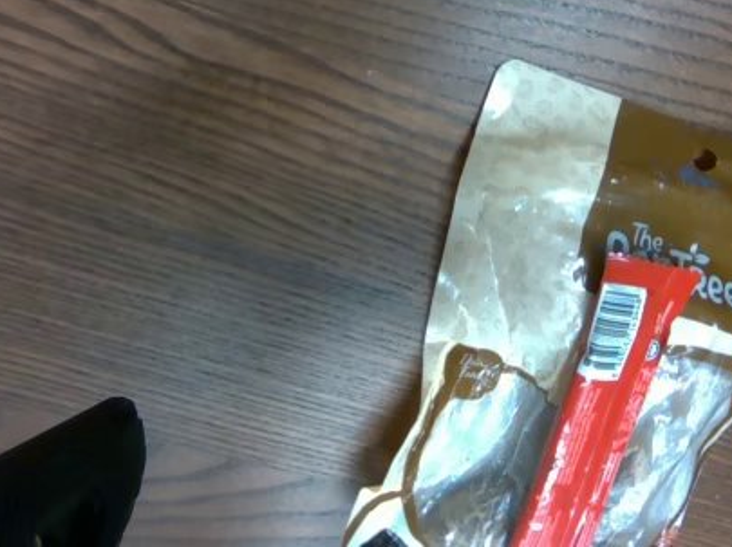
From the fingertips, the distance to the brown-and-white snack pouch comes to 126mm.
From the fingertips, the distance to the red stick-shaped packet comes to 117mm.
